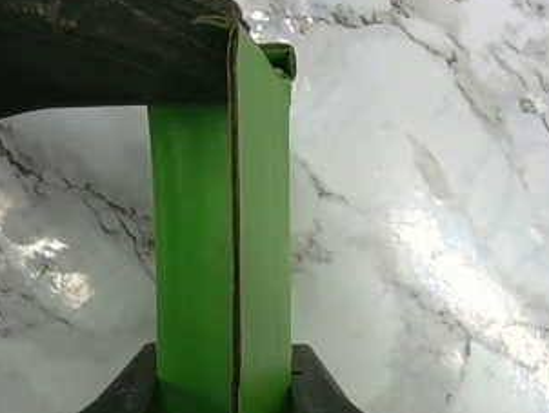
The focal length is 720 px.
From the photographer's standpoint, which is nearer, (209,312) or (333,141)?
(209,312)

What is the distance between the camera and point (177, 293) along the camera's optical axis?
0.11m

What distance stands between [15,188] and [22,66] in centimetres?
11.2

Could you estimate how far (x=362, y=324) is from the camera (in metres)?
0.20

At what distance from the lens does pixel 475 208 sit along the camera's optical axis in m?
0.20

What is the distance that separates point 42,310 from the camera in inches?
7.71

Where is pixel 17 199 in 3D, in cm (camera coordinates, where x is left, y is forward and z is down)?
(7.1, 19.5, -0.2)

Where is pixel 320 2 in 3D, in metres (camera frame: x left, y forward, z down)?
(-0.012, 0.197, -0.054)

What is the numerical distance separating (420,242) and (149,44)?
0.409 feet

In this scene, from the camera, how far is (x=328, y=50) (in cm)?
19.7

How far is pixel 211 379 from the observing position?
0.11 m

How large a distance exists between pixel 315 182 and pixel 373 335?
4.5cm

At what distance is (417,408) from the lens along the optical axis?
0.20 metres

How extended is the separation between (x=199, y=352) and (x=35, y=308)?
105mm

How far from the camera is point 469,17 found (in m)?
0.20

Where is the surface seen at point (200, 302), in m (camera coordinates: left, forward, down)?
(0.011, 0.106, 0.015)

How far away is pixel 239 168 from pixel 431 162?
0.361 ft

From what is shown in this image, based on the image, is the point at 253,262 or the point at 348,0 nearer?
the point at 253,262

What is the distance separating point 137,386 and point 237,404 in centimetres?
2.3

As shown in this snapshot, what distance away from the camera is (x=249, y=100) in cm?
10.2

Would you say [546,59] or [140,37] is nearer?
[140,37]
